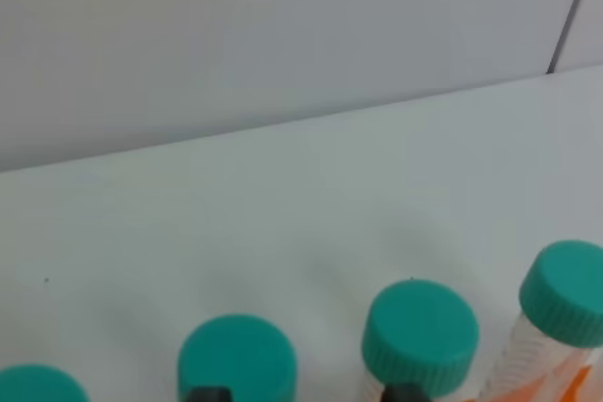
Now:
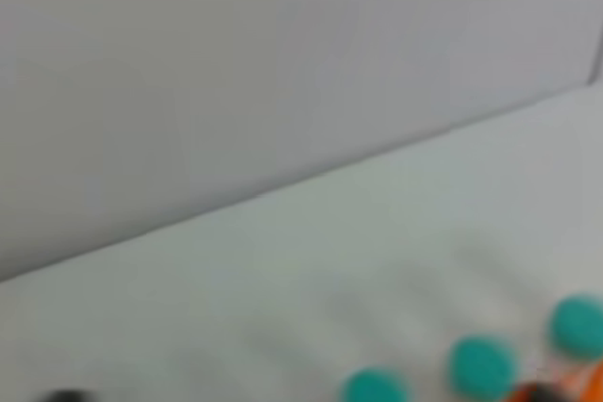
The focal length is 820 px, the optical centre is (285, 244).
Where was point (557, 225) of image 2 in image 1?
[536, 199]
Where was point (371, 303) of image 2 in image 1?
[293, 266]
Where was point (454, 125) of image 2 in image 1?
[416, 73]
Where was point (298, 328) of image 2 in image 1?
[190, 286]
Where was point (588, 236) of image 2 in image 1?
[575, 214]
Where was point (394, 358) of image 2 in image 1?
[317, 335]
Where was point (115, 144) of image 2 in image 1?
out of view
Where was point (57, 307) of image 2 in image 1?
out of view
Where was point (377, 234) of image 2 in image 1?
[309, 186]
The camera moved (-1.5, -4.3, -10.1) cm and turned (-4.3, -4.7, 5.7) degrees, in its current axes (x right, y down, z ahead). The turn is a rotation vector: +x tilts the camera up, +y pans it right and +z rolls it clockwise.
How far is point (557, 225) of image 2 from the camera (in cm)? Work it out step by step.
In image 1: (536, 199)
Lens distortion: small
With the camera's turn undone = (536, 199) rotated by (4.3, 4.7, -5.7) degrees = (605, 106)
Shift in y = 106 - 225 = -119 px
Pixels from centre = 106 - 244 = -138 px
Depth = (focal length * move down - pixels from centre * move ahead) / shift = (820 * (-4.3) - (-138) * (-10.1)) / (-119) = (-3526 - 1393.8) / (-119) = -4919.8 / (-119) = 41.3 cm
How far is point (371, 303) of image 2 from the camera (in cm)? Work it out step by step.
In image 1: (293, 266)
Lens distortion: small
With the camera's turn undone = (293, 266) rotated by (4.3, 4.7, -5.7) degrees = (360, 200)
Shift in y = 200 - 303 = -103 px
Pixels from centre = 200 - 244 = -44 px
Depth = (focal length * move down - pixels from centre * move ahead) / shift = (820 * (-4.3) - (-44) * (-10.1)) / (-103) = (-3526 - 444.4) / (-103) = -3970.4 / (-103) = 38.5 cm
